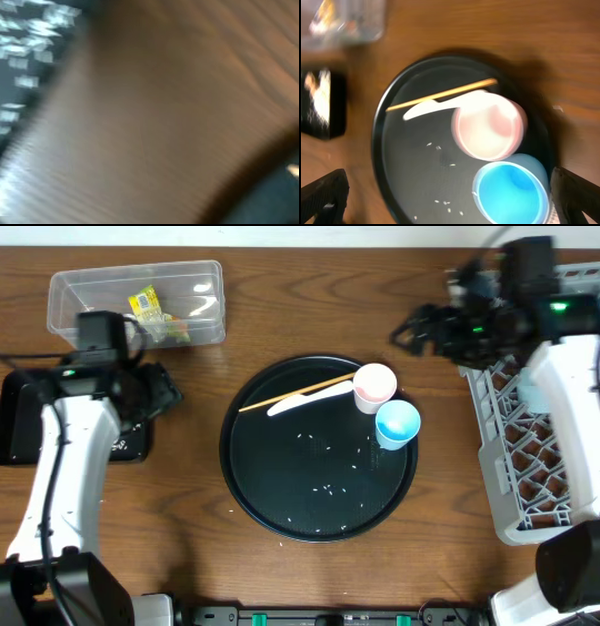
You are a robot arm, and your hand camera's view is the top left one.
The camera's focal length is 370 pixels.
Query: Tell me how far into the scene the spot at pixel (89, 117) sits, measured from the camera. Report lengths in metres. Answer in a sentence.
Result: The camera is separated from the spot at pixel (89, 117) by 0.223 metres.
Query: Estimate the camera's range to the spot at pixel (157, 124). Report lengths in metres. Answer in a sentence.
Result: Measured from the camera, the spot at pixel (157, 124) is 0.232 metres away.
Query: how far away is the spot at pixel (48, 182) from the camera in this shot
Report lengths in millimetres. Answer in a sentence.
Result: The camera sees the spot at pixel (48, 182) at a depth of 224 millimetres.
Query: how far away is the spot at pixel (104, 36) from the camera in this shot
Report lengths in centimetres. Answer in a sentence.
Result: The spot at pixel (104, 36) lies at roughly 21.6 centimetres from the camera.
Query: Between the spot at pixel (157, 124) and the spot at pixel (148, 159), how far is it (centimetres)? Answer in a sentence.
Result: The direct distance between the spot at pixel (148, 159) and the spot at pixel (157, 124) works out to 2.3 centimetres.
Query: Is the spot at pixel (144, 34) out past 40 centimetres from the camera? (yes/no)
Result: No
